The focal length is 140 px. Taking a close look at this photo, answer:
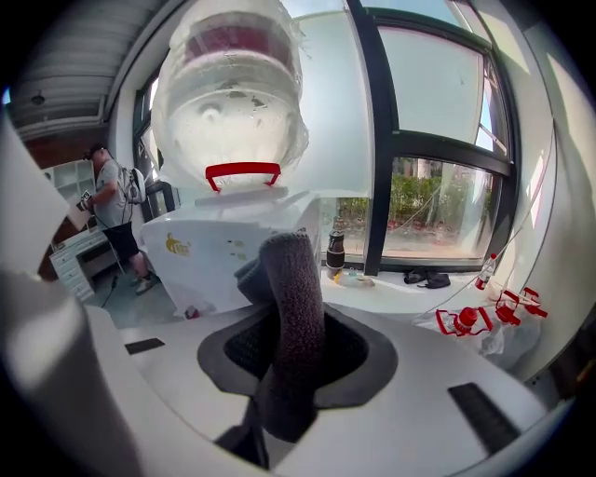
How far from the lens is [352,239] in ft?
2.607

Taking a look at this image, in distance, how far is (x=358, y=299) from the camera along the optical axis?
57.6 centimetres

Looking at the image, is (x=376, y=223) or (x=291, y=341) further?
(x=376, y=223)

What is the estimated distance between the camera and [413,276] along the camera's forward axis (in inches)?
24.51

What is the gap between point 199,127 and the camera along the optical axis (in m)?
0.136

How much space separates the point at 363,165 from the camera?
1.985 ft

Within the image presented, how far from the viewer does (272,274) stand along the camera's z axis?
8.0 cm

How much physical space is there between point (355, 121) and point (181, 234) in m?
0.785

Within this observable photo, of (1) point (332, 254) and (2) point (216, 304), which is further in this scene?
(1) point (332, 254)

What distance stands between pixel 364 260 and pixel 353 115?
0.737m

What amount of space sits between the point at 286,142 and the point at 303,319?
0.759 feet

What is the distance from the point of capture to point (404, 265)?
68.3cm

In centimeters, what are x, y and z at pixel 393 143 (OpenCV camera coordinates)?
(41.1, -40.0, 48.1)

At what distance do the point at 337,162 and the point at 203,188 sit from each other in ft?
2.049

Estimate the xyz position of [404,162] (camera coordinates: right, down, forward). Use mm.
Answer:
(541, -376, 575)

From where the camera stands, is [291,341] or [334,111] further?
[334,111]

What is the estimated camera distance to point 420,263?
2.156 ft

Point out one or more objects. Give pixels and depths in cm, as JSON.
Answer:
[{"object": "dark grey cloth", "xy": [293, 317], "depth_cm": 7.9}]
